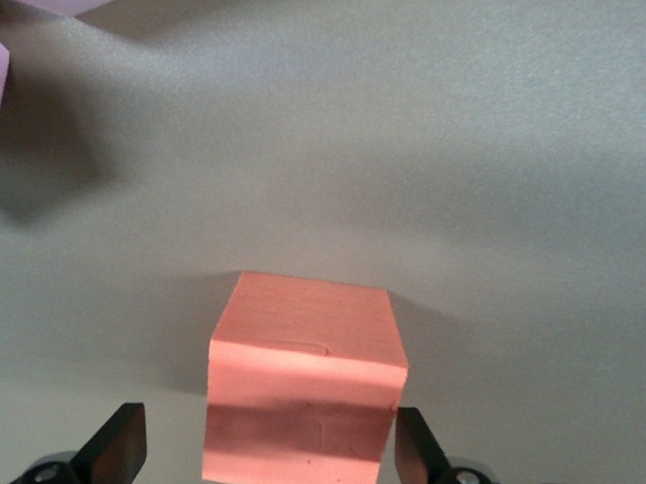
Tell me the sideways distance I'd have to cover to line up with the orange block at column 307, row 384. That's 1.3 centimeters to the right.
